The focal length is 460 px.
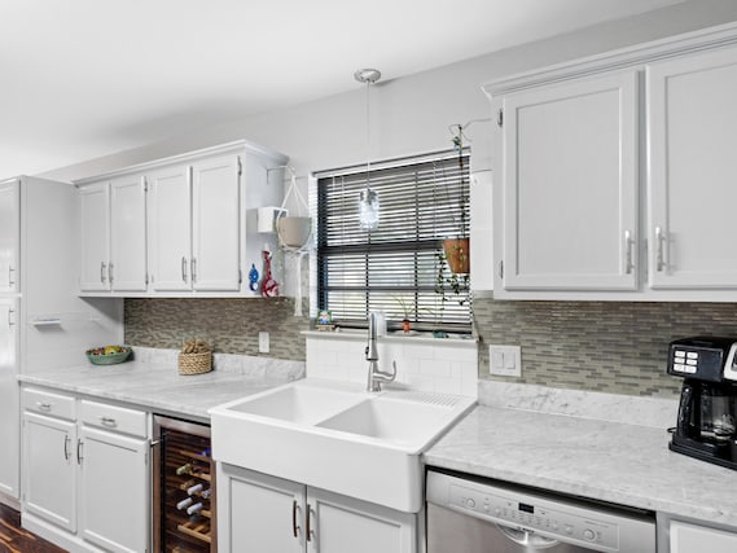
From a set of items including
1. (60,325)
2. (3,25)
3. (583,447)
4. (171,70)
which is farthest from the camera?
(60,325)

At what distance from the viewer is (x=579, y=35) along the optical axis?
1.89 metres

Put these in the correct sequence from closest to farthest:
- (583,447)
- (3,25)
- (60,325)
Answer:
(583,447) < (3,25) < (60,325)

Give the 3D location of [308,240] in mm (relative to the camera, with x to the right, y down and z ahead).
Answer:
(-315, -192, 2435)

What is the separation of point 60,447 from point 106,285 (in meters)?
0.98

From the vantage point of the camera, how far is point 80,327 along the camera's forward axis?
316 centimetres

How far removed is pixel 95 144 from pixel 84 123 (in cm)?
44

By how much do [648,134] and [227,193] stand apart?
6.29 ft

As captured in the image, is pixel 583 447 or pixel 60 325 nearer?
pixel 583 447

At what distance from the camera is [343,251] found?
2.58 metres

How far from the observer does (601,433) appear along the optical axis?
1.65 m

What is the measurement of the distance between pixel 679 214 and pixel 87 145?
3646 mm

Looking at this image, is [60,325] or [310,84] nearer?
[310,84]

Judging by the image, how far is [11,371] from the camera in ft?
9.52

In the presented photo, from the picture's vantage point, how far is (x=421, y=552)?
1480 mm

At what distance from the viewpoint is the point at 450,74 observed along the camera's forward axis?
85.2 inches

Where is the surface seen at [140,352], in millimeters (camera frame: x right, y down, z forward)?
(-1625, 545, 3285)

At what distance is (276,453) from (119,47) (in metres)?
1.84

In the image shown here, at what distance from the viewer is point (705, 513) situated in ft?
3.61

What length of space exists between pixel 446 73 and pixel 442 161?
15.9 inches

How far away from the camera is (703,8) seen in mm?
1674

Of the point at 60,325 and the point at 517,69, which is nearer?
the point at 517,69

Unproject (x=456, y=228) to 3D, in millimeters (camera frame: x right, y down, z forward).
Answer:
(432, -235, 2246)
